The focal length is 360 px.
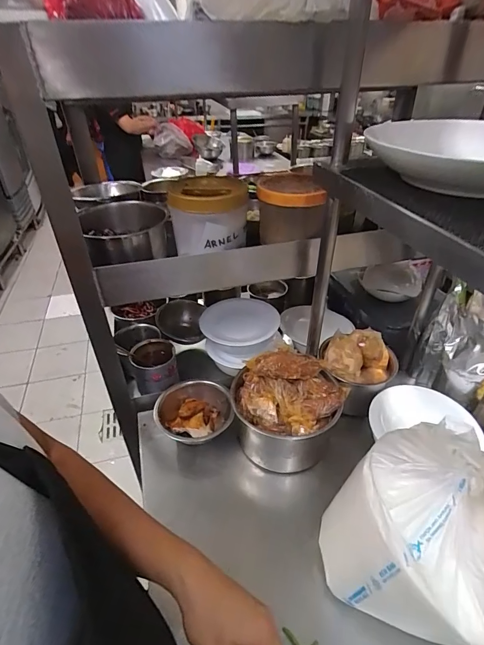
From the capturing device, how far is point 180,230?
63.1 cm

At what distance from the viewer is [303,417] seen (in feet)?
2.025

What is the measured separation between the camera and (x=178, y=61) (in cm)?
62.4

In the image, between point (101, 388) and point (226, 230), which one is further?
point (101, 388)

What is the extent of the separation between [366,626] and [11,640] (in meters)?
0.499

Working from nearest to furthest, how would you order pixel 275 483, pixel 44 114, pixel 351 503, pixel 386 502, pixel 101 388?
pixel 386 502 < pixel 44 114 < pixel 351 503 < pixel 275 483 < pixel 101 388

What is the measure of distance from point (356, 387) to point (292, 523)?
28.0 cm

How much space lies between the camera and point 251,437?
2.072 ft

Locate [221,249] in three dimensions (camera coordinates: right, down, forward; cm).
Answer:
(-3.6, -12.7, 63.1)

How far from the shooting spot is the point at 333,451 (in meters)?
0.838

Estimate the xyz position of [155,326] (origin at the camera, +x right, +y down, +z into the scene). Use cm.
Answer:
(-22.3, 1.1, 93.6)

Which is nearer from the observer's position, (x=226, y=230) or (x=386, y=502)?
(x=386, y=502)

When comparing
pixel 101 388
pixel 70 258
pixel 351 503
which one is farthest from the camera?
pixel 101 388

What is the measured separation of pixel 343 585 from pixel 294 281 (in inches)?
30.99

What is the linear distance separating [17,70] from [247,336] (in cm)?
58.5

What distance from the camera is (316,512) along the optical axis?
25.04 inches

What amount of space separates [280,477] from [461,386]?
0.392 m

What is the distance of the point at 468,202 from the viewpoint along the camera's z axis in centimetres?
40.6

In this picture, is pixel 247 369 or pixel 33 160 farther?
pixel 247 369

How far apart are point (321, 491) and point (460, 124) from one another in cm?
62.5

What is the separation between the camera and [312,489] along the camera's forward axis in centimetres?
64.5

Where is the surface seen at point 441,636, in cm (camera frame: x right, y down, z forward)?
(22.4, 35.3, 40.7)

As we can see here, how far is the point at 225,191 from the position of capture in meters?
0.605
